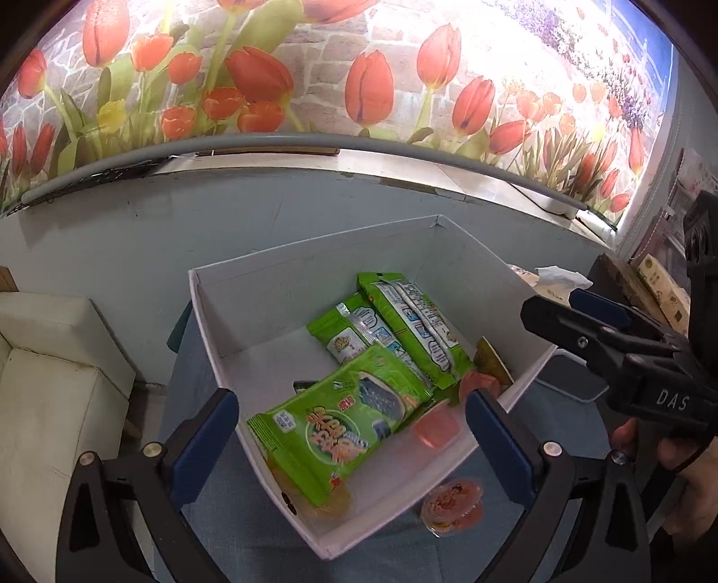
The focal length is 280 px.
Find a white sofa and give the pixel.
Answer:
(50, 385)

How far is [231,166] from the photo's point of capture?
1.038ft

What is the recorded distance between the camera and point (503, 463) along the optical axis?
0.07 m

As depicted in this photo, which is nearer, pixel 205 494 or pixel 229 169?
pixel 205 494

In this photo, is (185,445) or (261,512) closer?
(185,445)

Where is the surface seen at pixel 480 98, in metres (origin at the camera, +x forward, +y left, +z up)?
(0.260, -0.169, 0.285)

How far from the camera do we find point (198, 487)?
0.07 m

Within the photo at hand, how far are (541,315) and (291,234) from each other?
367mm

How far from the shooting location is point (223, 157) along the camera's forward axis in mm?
334

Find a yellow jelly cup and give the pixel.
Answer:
[331,502]

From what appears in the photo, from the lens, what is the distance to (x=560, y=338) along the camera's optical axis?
10.0 cm

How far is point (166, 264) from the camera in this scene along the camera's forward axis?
402 millimetres

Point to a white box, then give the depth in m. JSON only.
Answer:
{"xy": [313, 263], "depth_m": 0.251}

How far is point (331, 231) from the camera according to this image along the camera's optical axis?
407 millimetres

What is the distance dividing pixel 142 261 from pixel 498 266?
55.8 centimetres

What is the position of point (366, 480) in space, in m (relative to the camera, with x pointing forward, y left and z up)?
(0.208, -0.011, -0.149)

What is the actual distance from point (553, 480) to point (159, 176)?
0.48m

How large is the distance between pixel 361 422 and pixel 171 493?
16.3 cm

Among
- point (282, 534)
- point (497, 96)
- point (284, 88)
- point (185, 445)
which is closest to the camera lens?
point (185, 445)

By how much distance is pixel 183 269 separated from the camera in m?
0.42
